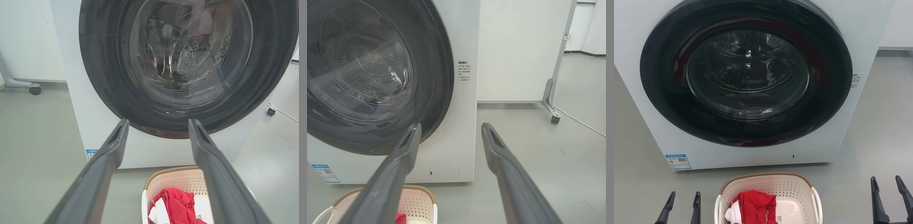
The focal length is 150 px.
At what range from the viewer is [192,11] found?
36.2 centimetres

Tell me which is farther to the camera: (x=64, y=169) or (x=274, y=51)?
(x=64, y=169)

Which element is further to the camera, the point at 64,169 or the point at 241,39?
the point at 64,169

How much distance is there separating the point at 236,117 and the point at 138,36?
358mm

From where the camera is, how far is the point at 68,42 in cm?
35.5

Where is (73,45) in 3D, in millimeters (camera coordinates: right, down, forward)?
(-172, -151, 357)

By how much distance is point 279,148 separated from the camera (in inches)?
32.20

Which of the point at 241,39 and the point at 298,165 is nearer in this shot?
the point at 241,39

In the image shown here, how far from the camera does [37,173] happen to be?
1.716 ft

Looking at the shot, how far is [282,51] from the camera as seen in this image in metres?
0.35

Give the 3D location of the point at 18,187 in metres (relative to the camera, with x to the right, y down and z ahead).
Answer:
(-0.421, 0.242, 0.475)

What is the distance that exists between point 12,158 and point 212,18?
2.597 ft

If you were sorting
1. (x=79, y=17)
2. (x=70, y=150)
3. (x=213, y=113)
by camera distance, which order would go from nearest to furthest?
(x=79, y=17) → (x=213, y=113) → (x=70, y=150)

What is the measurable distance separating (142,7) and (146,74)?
0.15 meters

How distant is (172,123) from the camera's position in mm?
456

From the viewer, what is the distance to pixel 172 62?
0.43 meters

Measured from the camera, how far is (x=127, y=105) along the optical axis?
41.9cm

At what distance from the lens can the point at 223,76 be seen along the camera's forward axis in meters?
0.43

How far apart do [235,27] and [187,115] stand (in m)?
0.26

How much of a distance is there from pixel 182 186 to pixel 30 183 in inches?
19.89

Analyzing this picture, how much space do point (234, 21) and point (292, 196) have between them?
755mm

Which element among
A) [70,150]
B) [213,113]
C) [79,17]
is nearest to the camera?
[79,17]

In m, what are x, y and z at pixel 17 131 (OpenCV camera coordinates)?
(-0.565, 0.084, 0.655)
